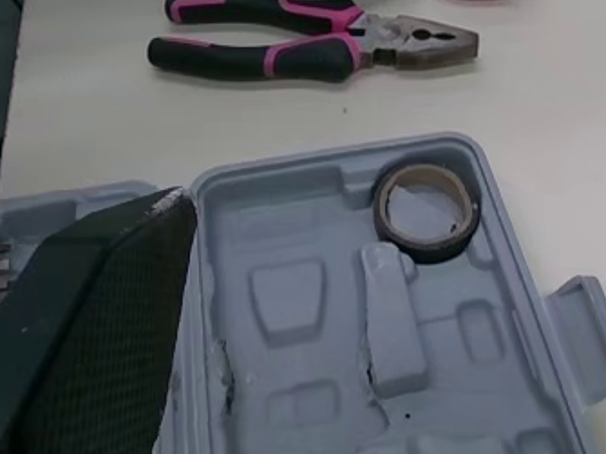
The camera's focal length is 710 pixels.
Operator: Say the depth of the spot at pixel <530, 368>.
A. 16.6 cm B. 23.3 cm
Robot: B
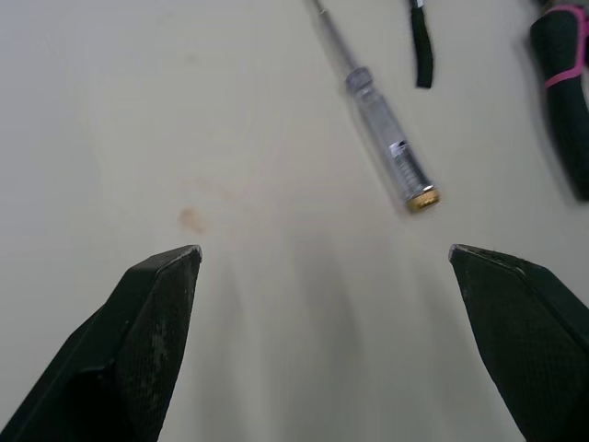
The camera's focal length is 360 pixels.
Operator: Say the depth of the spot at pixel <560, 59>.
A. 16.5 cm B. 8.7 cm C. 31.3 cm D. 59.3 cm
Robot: A
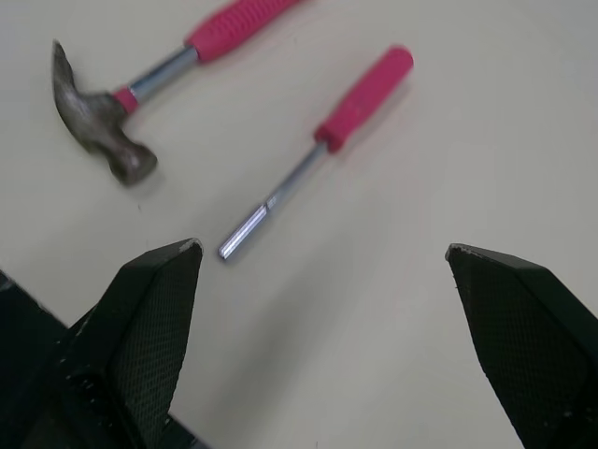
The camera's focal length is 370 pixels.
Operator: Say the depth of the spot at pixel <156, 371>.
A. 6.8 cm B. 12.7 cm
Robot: A
